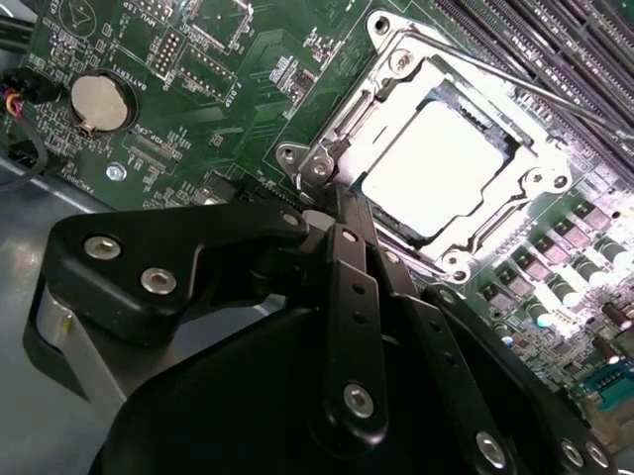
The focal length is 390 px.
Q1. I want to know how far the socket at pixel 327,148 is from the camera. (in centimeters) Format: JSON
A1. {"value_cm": 14.8}

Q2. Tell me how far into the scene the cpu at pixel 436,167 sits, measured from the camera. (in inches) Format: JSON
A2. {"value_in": 5.8}

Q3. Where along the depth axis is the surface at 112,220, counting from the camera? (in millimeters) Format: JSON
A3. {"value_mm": 84}

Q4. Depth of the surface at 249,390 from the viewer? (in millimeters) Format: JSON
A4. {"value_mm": 69}

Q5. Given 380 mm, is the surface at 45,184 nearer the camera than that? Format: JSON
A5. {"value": true}

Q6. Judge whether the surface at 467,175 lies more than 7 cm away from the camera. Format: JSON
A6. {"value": true}

